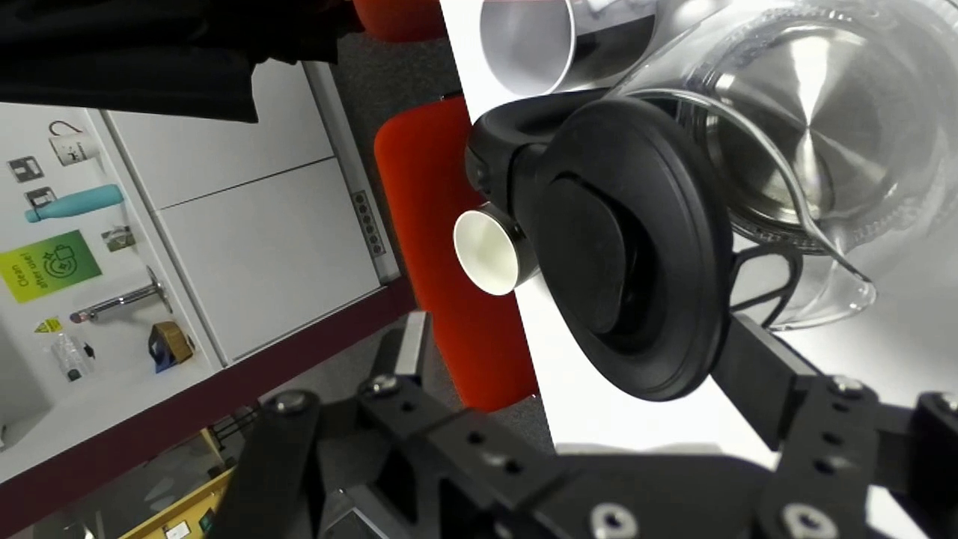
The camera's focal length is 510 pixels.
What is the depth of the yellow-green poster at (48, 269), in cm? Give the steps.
True size ≈ 19.8 cm
Edges: (39, 241), (56, 291)
Apparent size = √((56 - 39)² + (291 - 241)²) = 53 px
Depth = focal length × true size / apparent size = 510 × 19.8 / 53 = 190.5 cm
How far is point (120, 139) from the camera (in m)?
1.636
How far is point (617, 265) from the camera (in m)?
0.195
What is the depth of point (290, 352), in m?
2.036
